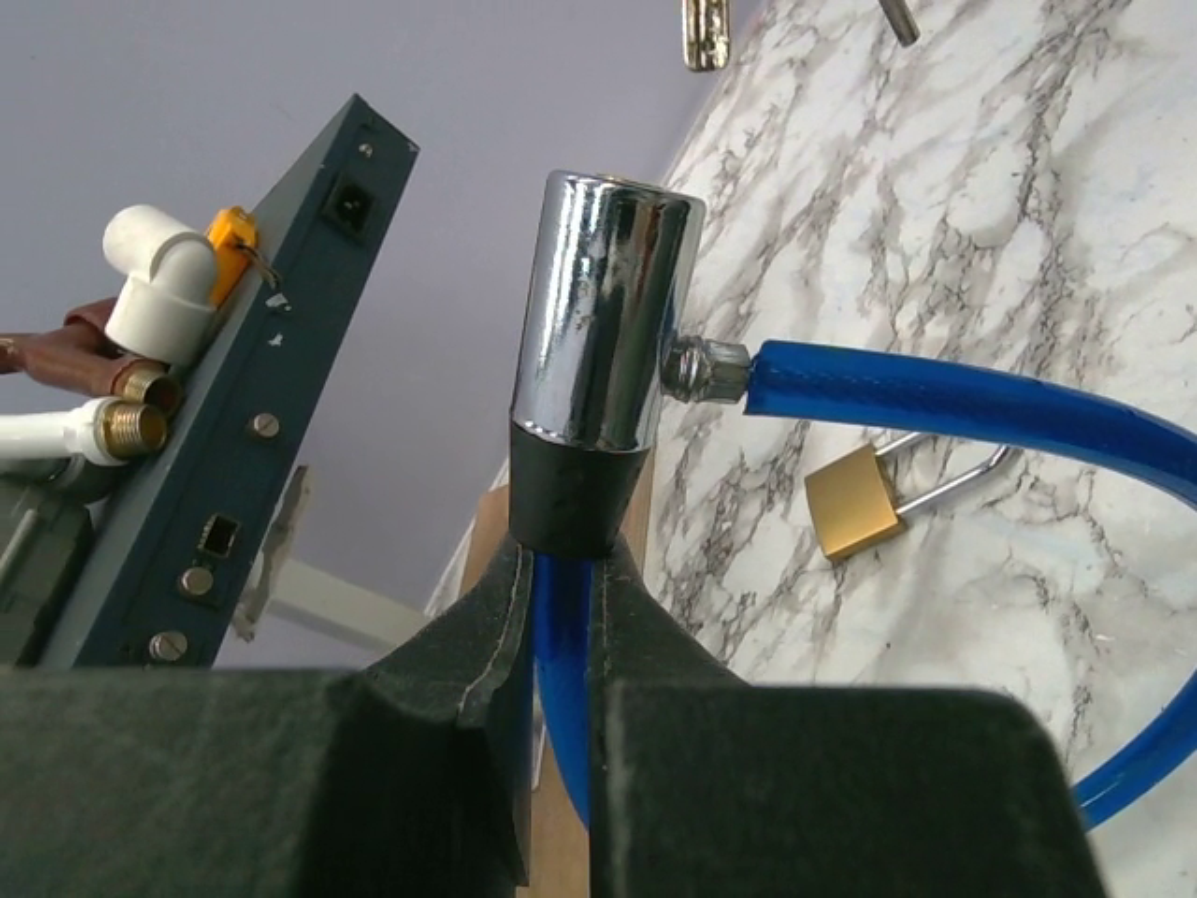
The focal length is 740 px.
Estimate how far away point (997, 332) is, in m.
0.402
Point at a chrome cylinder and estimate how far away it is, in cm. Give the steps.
Location: (608, 309)
Opposite edges: (583, 447), (628, 180)
Size in the image = √((628 - 583)² + (447 - 180)²) = 271 px
True size ≈ 3.9 cm
Distance = focal length × true size / size in the image = 740 × 3.9 / 271 = 10.6 cm
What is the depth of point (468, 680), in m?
0.077
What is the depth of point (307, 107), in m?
0.591
